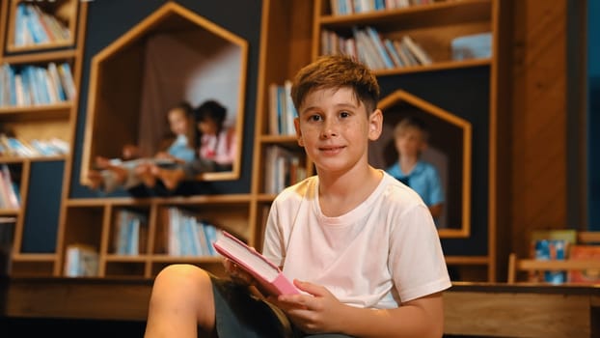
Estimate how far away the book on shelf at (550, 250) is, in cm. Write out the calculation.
Edge pixels: (553, 229), (553, 283)
Physical span ≈ 22.4 cm
Span in the image = 283 - 229 = 54 px
Focal length ≈ 760 px
Distance from the camera = focal length * physical span / span in the image = 760 * 22.4 / 54 = 315.3 cm
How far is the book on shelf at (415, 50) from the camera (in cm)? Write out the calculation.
Edge pixels: (404, 36), (429, 64)
Physical span ≈ 17.6 cm
Span in the image = sqrt((429 - 404)^2 + (64 - 36)^2) = 38 px
Distance from the camera = focal length * physical span / span in the image = 760 * 17.6 / 38 = 352.0 cm
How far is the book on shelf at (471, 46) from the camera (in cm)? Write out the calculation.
Edge pixels: (451, 48), (491, 44)
Physical span ≈ 18.8 cm
Span in the image = sqrt((491 - 451)^2 + (48 - 44)^2) = 40 px
Distance from the camera = focal length * physical span / span in the image = 760 * 18.8 / 40 = 357.2 cm
